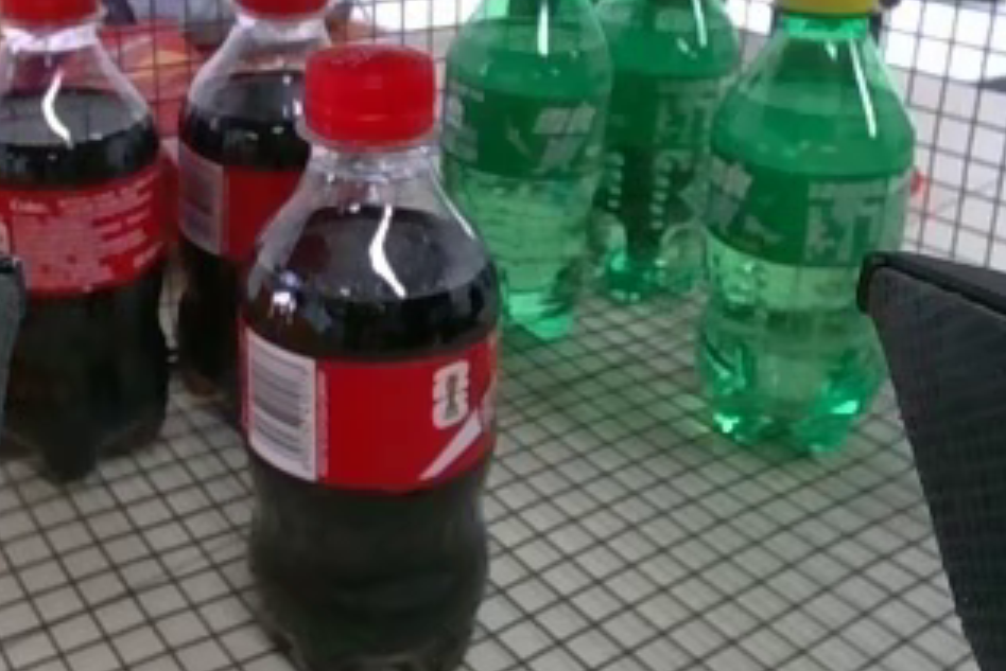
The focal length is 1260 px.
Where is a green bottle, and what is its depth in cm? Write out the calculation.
Position in the image: (810, 173)
Edges: (708, 185), (901, 211)
Apparent size = √((901 − 708)² + (211 − 185)²) = 195 px
Real size ≈ 5.5 cm
Depth = focal length × real size / apparent size = 1260 × 5.5 / 195 = 35.5 cm
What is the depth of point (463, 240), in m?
0.28
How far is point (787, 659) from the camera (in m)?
0.31
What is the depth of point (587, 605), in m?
0.33
